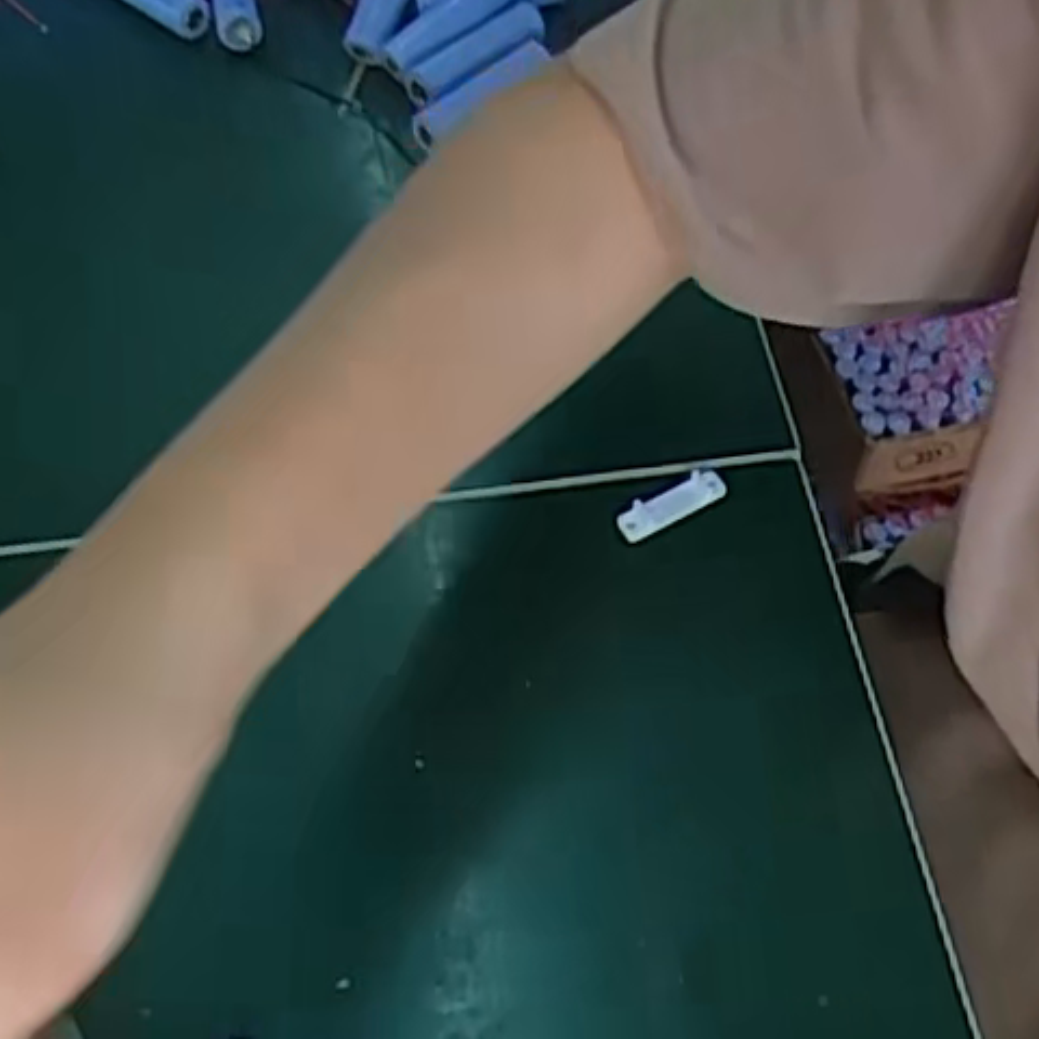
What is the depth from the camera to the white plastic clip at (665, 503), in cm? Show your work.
Opposite edges: (618, 532), (722, 478)
Real size parallel to the image plane ~ 3.7 cm
Size in pixels = sqrt((722 - 618)**2 + (532 - 478)**2) = 117 px
Focal length ~ 1290 px
Depth = focal length * real size / size in pixels = 1290 * 3.7 / 117 = 40.8 cm
